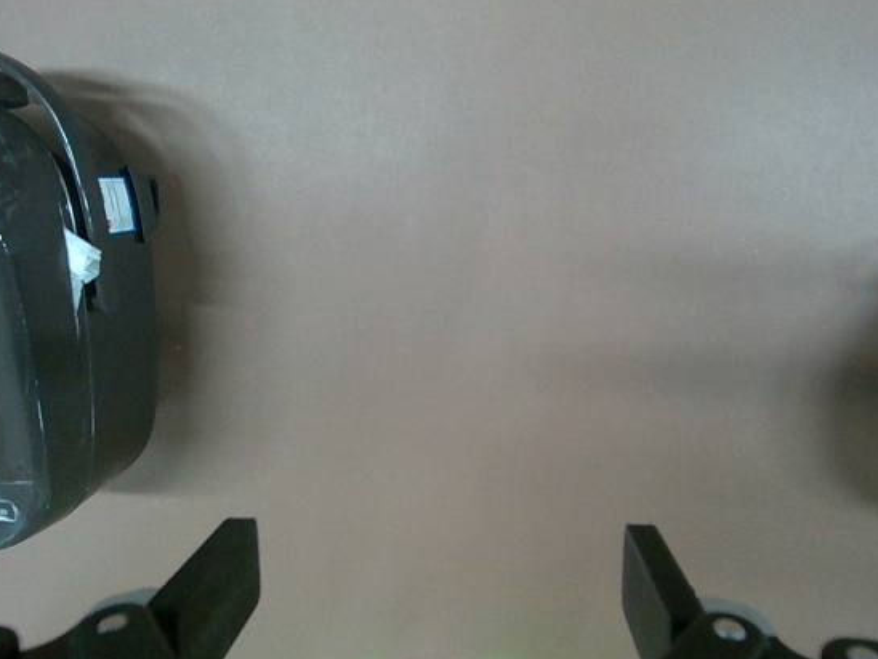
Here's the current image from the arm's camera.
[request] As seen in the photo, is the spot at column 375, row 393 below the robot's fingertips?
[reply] no
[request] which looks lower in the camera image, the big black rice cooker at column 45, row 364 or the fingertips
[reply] the fingertips
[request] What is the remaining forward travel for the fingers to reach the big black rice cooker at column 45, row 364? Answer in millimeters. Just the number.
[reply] 287
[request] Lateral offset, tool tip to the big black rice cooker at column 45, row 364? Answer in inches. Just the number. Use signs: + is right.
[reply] -12.2
